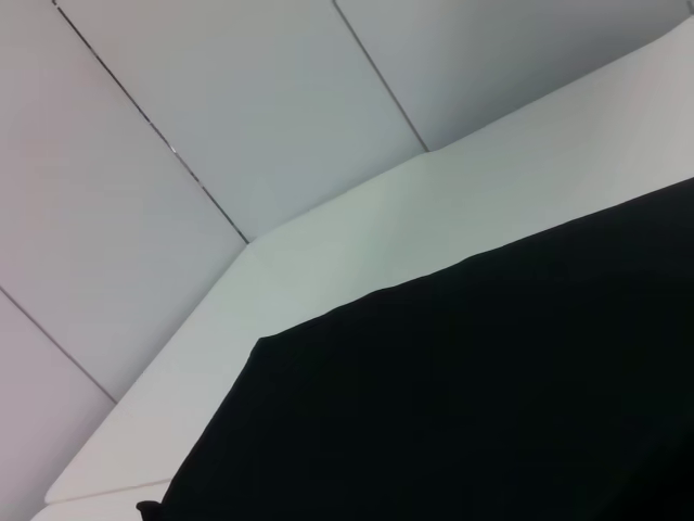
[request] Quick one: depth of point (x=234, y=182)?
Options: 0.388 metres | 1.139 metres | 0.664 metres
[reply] 1.139 metres
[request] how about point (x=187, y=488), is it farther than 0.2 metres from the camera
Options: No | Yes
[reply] Yes
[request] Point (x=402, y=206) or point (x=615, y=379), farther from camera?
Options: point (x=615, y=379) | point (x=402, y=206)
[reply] point (x=402, y=206)
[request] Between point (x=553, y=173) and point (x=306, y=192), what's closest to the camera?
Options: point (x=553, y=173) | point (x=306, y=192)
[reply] point (x=553, y=173)
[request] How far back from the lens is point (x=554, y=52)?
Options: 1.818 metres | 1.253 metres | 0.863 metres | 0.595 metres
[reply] 0.863 metres
